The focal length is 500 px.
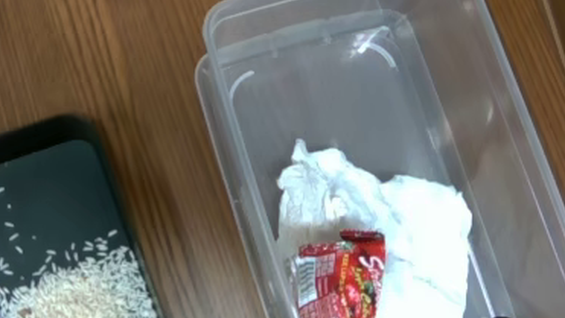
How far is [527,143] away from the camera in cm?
33.8

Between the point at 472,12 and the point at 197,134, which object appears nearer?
the point at 472,12

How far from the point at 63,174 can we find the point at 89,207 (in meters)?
0.031

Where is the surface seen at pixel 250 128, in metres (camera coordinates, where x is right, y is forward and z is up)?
(-0.026, 0.396, 0.024)

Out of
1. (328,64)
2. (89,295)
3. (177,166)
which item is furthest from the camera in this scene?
(328,64)

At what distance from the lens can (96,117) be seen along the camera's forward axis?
0.370 metres

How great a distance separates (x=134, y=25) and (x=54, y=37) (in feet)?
0.206

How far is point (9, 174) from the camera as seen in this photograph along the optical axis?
346 mm

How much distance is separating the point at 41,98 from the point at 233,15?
172mm

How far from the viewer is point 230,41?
345 millimetres

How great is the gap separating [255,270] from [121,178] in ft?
0.406

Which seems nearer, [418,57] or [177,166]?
[177,166]

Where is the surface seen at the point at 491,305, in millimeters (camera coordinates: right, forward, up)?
(171, 419, -121)

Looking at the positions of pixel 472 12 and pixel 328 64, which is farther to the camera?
pixel 328 64

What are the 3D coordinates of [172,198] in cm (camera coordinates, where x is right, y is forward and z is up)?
(-8.4, 37.4, -3.0)

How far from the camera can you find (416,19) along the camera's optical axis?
1.397 feet

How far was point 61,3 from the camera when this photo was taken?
0.378m

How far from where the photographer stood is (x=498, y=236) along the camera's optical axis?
1.337ft

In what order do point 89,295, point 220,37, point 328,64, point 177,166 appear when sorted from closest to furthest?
point 220,37 → point 89,295 → point 177,166 → point 328,64

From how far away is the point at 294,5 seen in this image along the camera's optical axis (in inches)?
12.87

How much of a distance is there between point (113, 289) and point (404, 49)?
30.9 cm

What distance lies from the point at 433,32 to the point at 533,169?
0.137m

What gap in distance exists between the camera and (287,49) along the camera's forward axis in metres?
0.412
